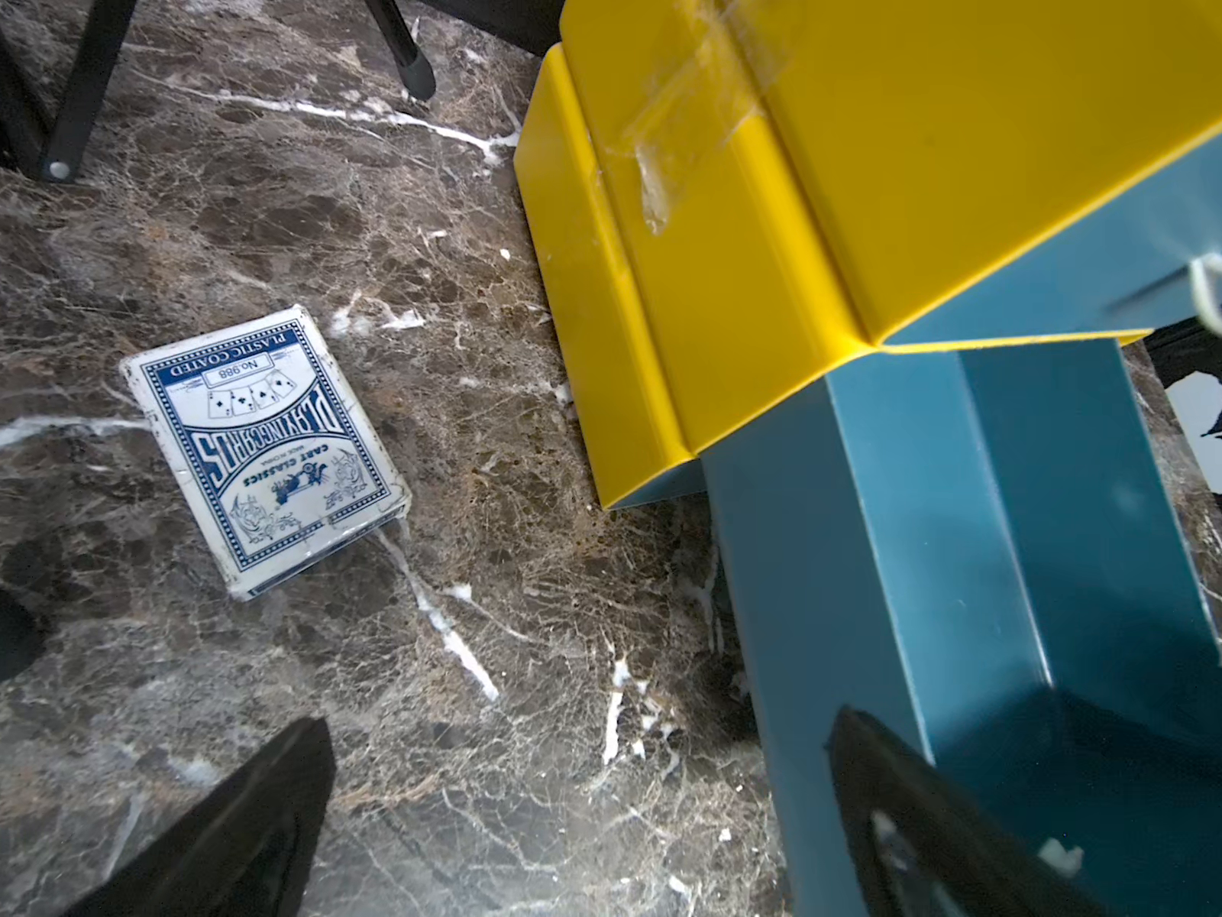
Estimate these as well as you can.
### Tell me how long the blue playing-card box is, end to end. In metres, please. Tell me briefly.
I'd say 0.092 m.

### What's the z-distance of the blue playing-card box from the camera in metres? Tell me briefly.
0.191 m from the camera.

